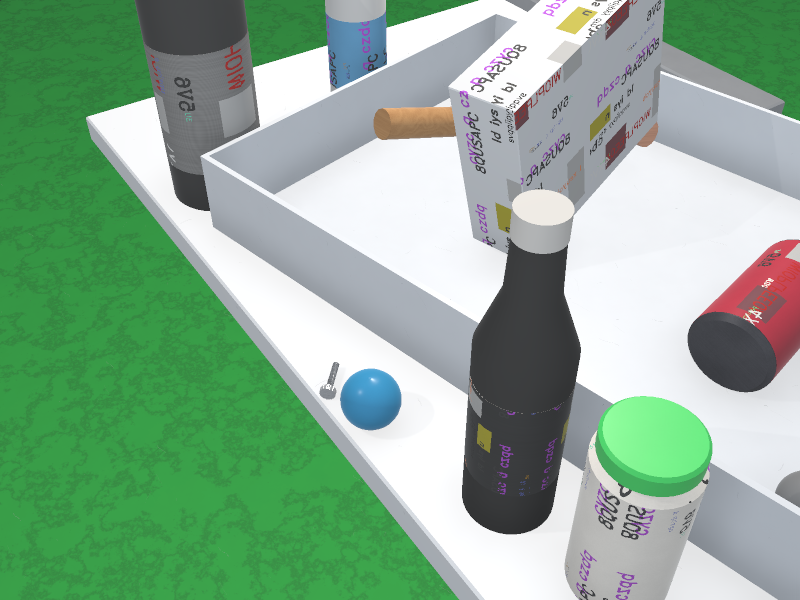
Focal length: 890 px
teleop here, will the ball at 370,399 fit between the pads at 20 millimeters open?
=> No
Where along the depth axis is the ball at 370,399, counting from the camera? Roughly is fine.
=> 596 millimeters
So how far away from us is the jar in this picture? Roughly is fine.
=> 440 millimeters
